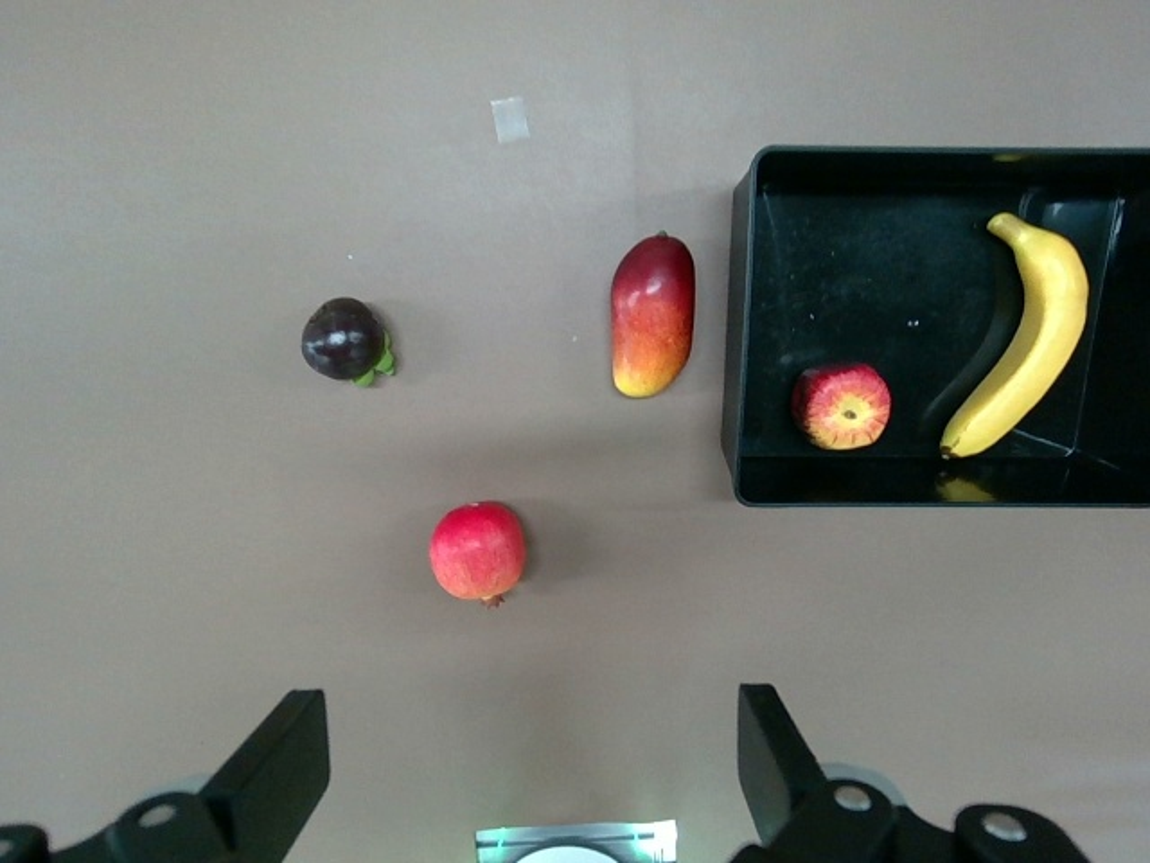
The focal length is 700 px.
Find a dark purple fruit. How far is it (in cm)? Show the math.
Location: (345, 340)
Opposite edges: (302, 339), (387, 339)
Span in pixels = 387 - 302 = 85 px
Actual span ≈ 6.1 cm
Distance = focal length × actual span / span in pixels = 700 × 6.1 / 85 = 50.2 cm
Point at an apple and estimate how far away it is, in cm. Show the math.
Location: (840, 400)
Opposite edges: (791, 405), (890, 405)
Span in pixels = 890 - 791 = 99 px
Actual span ≈ 7.1 cm
Distance = focal length × actual span / span in pixels = 700 × 7.1 / 99 = 50.2 cm
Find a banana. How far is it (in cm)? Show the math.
Location: (1052, 270)
Opposite edges: (1000, 440), (1045, 231)
Span in pixels = √((1045 - 1000)² + (440 - 231)²) = 214 px
Actual span ≈ 16.0 cm
Distance = focal length × actual span / span in pixels = 700 × 16.0 / 214 = 52.3 cm
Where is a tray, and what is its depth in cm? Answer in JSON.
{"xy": [865, 252], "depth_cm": 54.7}
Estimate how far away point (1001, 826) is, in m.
0.095
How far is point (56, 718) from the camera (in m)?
0.650
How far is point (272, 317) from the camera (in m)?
0.559
